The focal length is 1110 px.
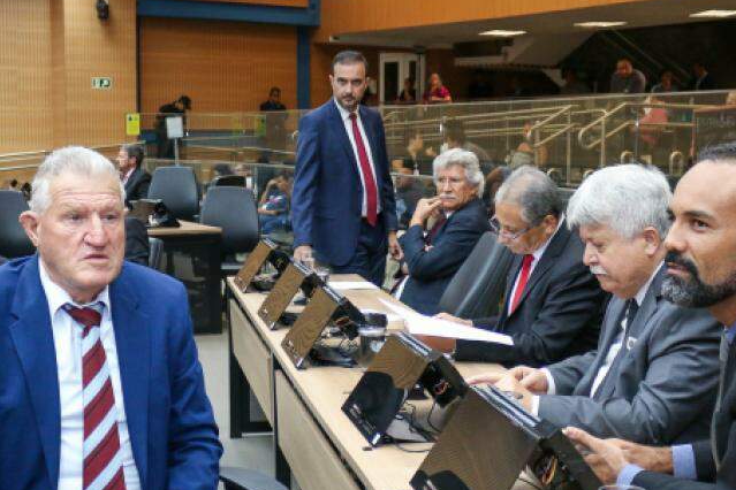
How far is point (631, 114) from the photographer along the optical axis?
7501mm

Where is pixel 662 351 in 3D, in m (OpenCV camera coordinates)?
(0.64, 0.23, 2.42)

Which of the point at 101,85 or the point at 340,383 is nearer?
the point at 340,383

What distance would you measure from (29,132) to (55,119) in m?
0.47

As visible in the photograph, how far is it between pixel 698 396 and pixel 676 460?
0.20 m

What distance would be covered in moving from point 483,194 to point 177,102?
12.7 meters

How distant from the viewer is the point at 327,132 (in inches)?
214

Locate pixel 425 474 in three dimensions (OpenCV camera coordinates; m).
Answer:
(0.11, 0.45, 2.16)

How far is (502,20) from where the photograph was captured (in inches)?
639

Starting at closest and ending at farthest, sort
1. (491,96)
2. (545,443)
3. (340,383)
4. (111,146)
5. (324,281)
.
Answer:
(545,443)
(340,383)
(324,281)
(111,146)
(491,96)

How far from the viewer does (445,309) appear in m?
4.52

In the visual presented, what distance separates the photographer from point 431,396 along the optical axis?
2.50m

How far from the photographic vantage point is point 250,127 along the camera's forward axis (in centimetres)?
1326

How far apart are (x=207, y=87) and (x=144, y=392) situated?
16.5 m

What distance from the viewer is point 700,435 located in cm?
234

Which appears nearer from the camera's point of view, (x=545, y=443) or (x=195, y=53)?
(x=545, y=443)

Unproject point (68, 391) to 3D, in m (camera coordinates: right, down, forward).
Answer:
(-0.63, 0.31, 2.28)

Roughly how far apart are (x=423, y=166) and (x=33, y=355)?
7.01m

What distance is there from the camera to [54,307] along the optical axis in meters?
2.31

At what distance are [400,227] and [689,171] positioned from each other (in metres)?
5.60

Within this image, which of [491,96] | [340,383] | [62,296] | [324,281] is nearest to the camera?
[62,296]

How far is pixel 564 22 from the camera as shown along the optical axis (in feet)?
52.8
